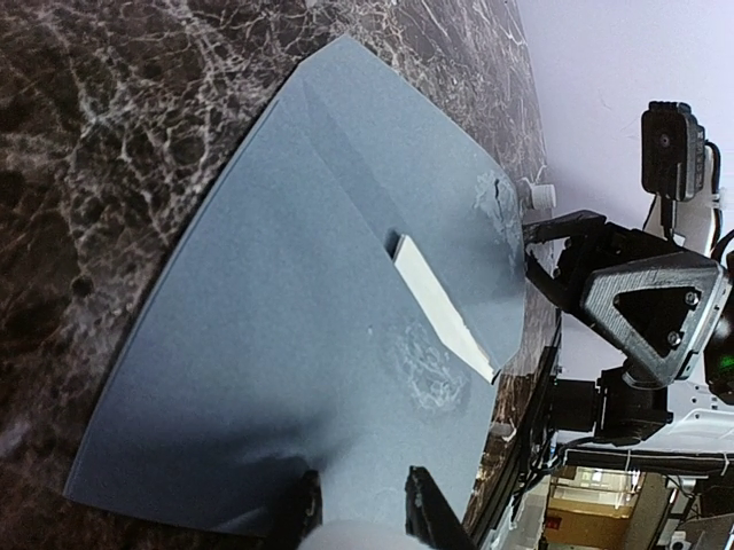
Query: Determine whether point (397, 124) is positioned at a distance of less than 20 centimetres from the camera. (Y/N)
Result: Y
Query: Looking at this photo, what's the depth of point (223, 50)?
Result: 7.4 centimetres
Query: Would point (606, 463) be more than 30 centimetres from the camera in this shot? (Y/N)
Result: Y
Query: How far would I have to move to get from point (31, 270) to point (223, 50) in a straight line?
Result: 6.0 centimetres
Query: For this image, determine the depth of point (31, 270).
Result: 4.6 centimetres
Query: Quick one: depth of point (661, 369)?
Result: 14.5 centimetres
